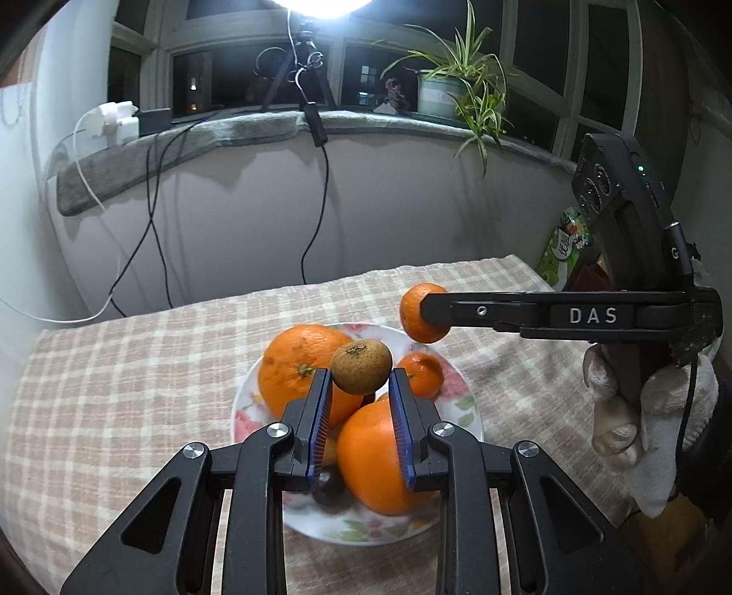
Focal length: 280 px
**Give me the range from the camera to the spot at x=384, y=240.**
~20.9in

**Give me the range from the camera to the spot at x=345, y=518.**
~5.3in

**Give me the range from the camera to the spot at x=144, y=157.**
~10.7in

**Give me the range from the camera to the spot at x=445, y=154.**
~17.6in

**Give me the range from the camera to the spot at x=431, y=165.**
~17.9in

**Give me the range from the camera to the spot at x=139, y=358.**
~8.8in

